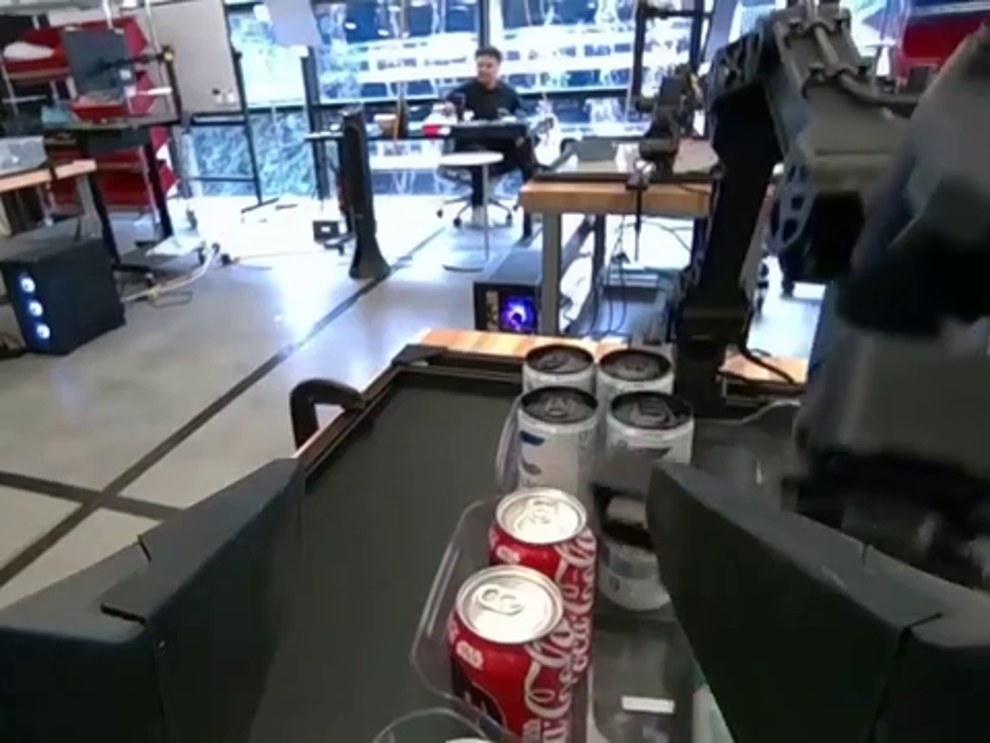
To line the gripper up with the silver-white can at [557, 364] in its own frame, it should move 9.9 centimeters right and 11.6 centimeters down.
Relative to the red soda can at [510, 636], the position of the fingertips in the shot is higher.
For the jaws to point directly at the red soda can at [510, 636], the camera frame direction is down.
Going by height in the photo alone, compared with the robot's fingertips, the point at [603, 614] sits lower.
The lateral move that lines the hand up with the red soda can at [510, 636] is 3.4 centimeters right.
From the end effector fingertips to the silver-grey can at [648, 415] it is 36.8 centimeters.
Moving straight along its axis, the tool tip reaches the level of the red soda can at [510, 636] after 16.7 centimeters.
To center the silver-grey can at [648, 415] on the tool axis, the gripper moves 14.3 centimeters right and 12.1 centimeters down.
